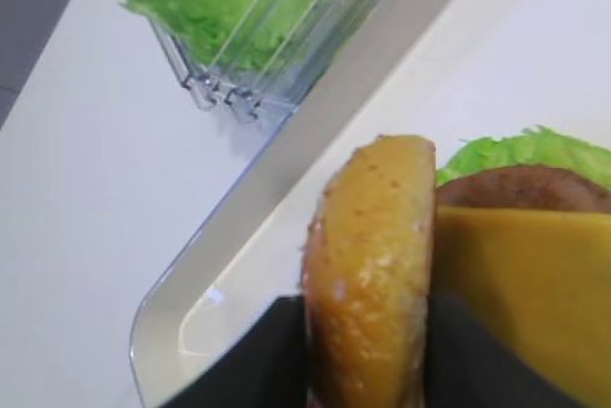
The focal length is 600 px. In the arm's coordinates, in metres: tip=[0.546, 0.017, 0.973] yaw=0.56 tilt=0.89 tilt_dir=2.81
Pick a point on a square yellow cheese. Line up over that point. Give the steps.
Square yellow cheese: pixel (566, 305)
Where the gripper would land: (363, 360)
Gap right in the picture ≈ 0.021 m
Gap up in the picture ≈ 0.016 m
Picture right, in the arm's axes = (cos(yaw), sin(yaw)) = (cos(0.56), sin(0.56)) = (0.847, 0.531)
Picture up, in the arm's axes = (-sin(yaw), cos(yaw)) = (-0.531, 0.847)
Move = gap right × picture right + gap up × picture up = 0.021 × (0.847, 0.531) + 0.016 × (-0.531, 0.847) = (0.009, 0.025) m
Target = tip + move = (0.546, 0.017) + (0.009, 0.025) = (0.555, 0.042) m
Length of the move = √(0.009² + 0.025²) = 0.027 m
Lined up already (within 0.02 m)? 0.027 ≥ 0.02, so no
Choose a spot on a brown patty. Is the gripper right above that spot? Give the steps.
Brown patty: pixel (523, 188)
Where the gripper would land: (363, 360)
Gap right in the picture ≈ 0.013 m
Gap up in the picture ≈ 0.051 m
Picture right, in the arm's axes = (cos(yaw), sin(yaw)) = (cos(0.56), sin(0.56)) = (0.847, 0.531)
Picture up, in the arm's axes = (-sin(yaw), cos(yaw)) = (-0.531, 0.847)
Move = gap right × picture right + gap up × picture up = 0.013 × (0.847, 0.531) + 0.051 × (-0.531, 0.847) = (-0.016, 0.050) m
Target = tip + move = (0.546, 0.017) + (-0.016, 0.050) = (0.530, 0.067) m
Length of the move = √((-0.016)² + 0.050²) = 0.052 m
Lined up (within 0.02 m)? 0.052 ≥ 0.02, so no
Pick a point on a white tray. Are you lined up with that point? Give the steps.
White tray: pixel (175, 337)
Where the gripper would land: (363, 360)
Gap right in the picture ≈ -0.226 m
Gap up in the picture ≈ 0.026 m
Picture right, in the arm's axes = (cos(yaw), sin(yaw)) = (cos(0.56), sin(0.56)) = (0.847, 0.531)
Picture up, in the arm's axes = (-sin(yaw), cos(yaw)) = (-0.531, 0.847)
Move = gap right × picture right + gap up × picture up = -0.226 × (0.847, 0.531) + 0.026 × (-0.531, 0.847) = (-0.205, -0.098) m
Target = tip + move = (0.546, 0.017) + (-0.205, -0.098) = (0.341, -0.081) m
Length of the move = √((-0.205)² + (-0.098)²) = 0.227 m
Lined up (within 0.02 m)? 0.227 ≥ 0.02, so no
